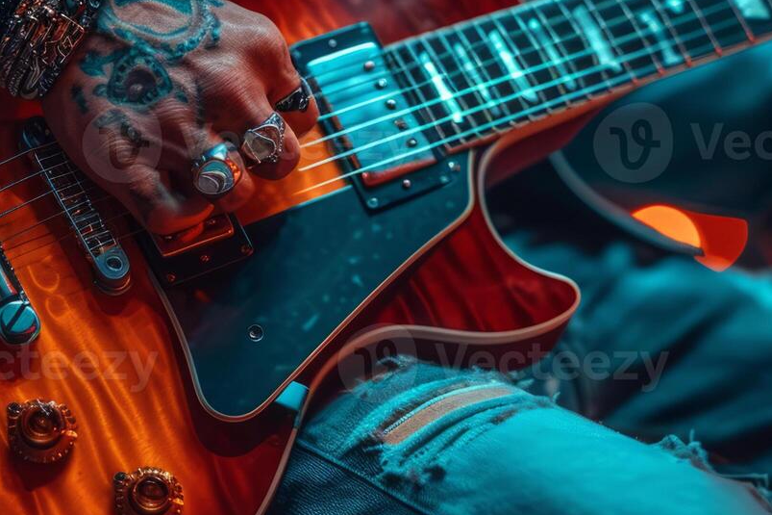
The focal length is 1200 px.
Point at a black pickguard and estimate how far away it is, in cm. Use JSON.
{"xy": [299, 289], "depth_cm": 51.1}
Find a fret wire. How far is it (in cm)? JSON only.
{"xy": [693, 5], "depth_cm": 61.8}
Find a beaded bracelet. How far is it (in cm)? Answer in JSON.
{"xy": [43, 5], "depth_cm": 46.9}
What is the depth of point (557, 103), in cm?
57.8
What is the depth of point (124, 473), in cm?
46.4
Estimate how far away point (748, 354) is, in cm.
68.4
